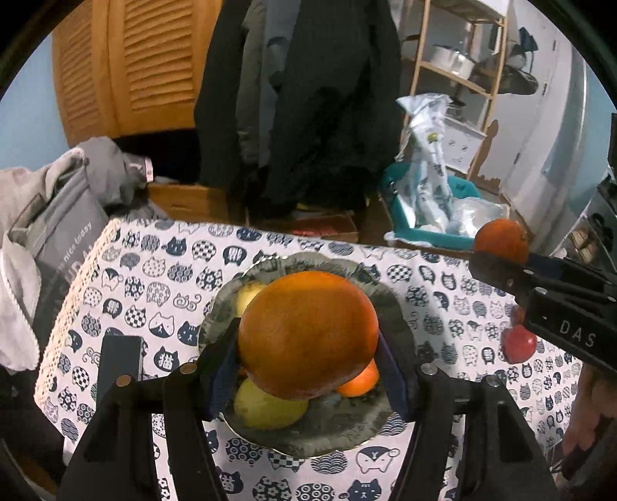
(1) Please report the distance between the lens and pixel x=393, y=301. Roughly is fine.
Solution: Somewhere near 11 in.
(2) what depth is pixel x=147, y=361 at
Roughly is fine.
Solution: That's 10 in.
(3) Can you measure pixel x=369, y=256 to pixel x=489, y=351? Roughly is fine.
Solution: 11 in
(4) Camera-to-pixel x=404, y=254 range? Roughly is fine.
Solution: 14 in from the camera.
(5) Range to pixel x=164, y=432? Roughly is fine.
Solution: Pixel x=164, y=432 sits about 7 in away.
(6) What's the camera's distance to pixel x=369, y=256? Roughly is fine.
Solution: 14 in, roughly.
